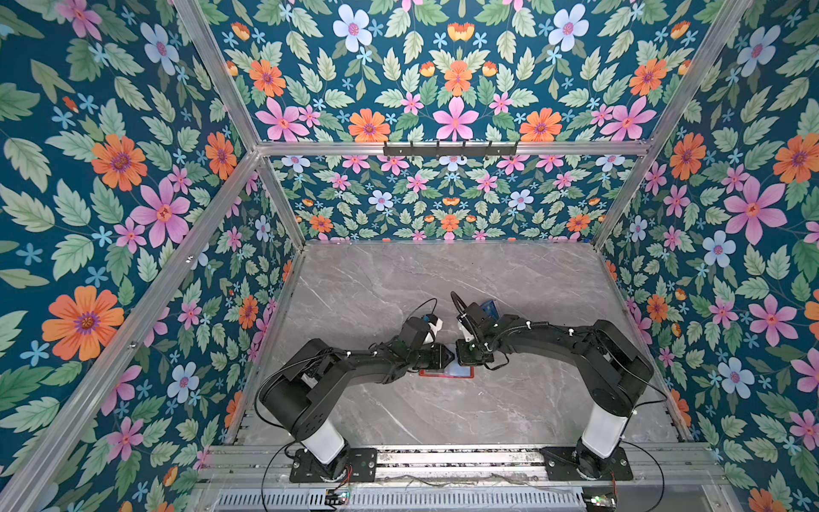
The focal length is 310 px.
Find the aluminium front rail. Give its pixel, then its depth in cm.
(219, 469), 77.6 cm
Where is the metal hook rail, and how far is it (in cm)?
(489, 151), 93.5 cm
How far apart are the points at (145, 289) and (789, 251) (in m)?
1.25
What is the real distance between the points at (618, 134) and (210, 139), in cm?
112.7
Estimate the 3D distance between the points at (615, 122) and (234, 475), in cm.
136.9
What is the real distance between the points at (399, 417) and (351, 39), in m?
0.95
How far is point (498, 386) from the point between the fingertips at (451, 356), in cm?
15.5
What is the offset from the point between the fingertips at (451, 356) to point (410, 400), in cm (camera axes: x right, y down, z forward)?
-11.3, 11.0, -4.1
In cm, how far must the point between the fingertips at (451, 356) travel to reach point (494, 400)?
16.6
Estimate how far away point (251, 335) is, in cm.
97.5
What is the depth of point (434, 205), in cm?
114.9
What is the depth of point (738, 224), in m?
0.70
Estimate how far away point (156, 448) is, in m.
0.64
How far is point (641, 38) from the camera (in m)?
0.74
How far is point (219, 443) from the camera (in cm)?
82.7
